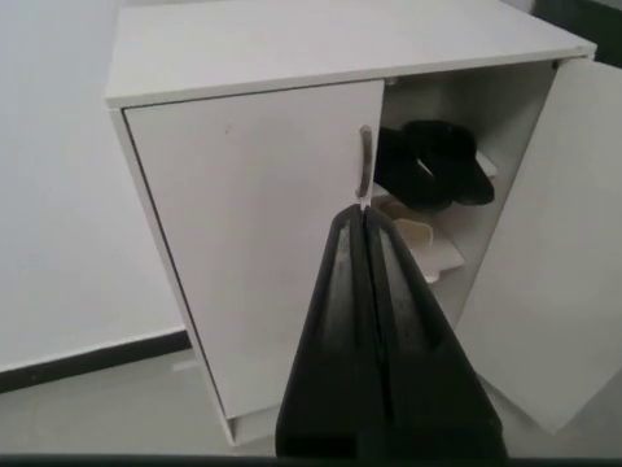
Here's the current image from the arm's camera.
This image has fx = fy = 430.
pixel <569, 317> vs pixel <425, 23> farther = pixel <569, 317>
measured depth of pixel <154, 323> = 92.5cm
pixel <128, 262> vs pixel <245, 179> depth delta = 37.7cm
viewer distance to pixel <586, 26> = 59.4cm
